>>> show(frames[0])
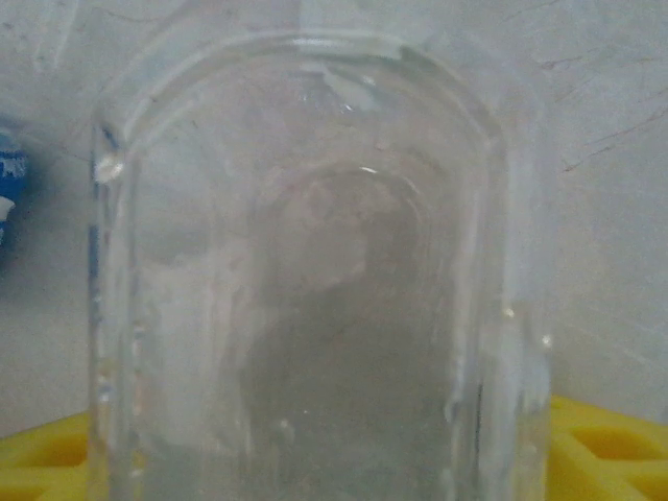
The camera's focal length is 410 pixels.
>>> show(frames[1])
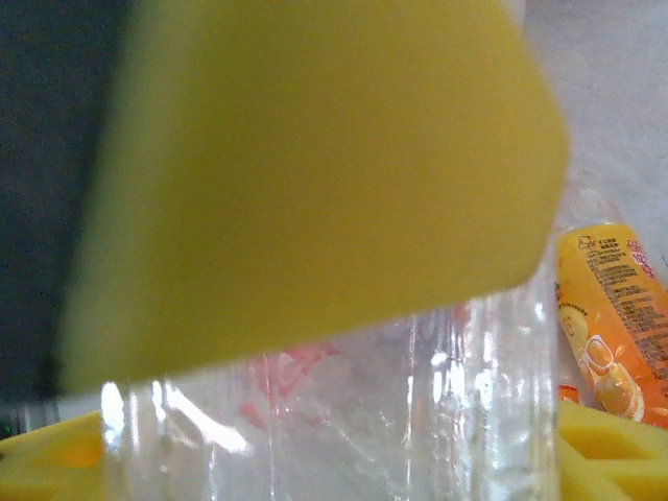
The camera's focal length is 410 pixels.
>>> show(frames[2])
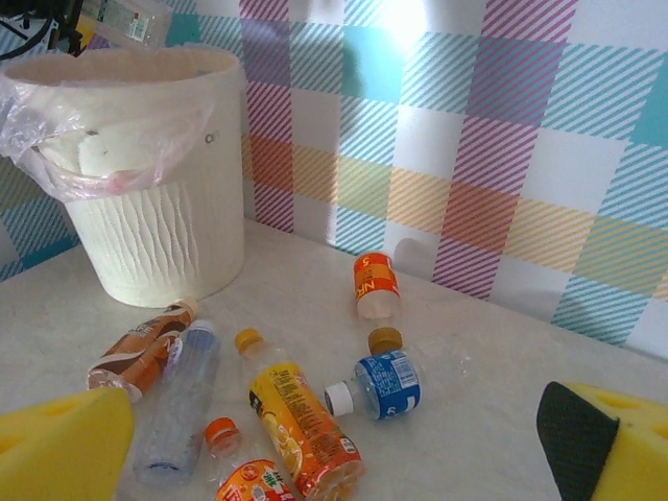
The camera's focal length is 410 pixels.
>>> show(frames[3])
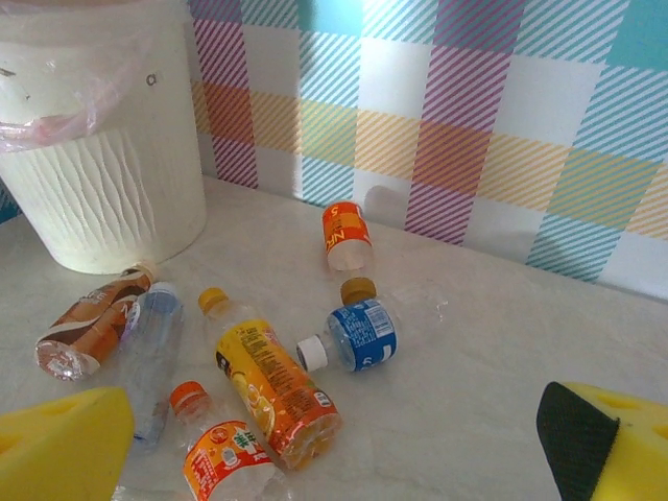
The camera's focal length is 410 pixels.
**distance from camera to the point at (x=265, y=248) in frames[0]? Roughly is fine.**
10 cm

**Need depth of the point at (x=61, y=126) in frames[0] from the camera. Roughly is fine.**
11 cm

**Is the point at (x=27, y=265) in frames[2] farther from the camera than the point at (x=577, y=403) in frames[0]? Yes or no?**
yes

